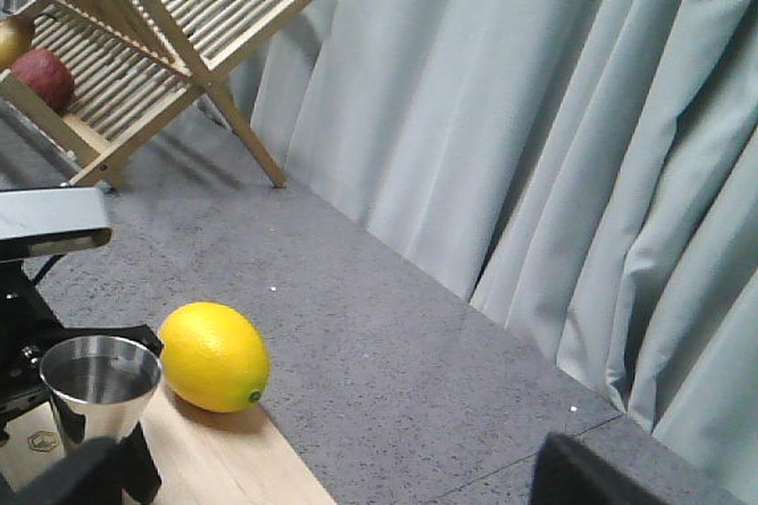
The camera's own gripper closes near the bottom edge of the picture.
How far does the hand have to reach forward to get level with the lemon? No need to be exact.
Answer: 26 cm.
If I wanted my jaws lined up with the lemon, how far would I slide sideways? No need to be exact.
Answer: 7 cm left.
